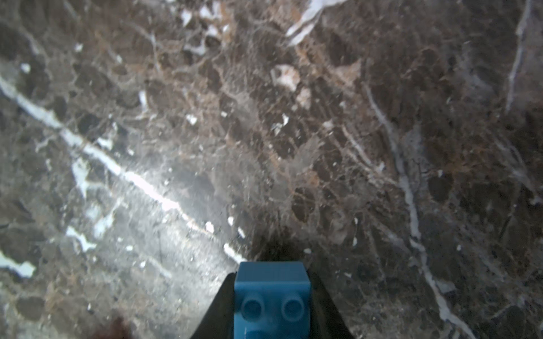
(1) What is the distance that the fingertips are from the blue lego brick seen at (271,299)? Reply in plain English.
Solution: Measured from the fingertips, the blue lego brick seen at (271,299) is 1.8cm away.
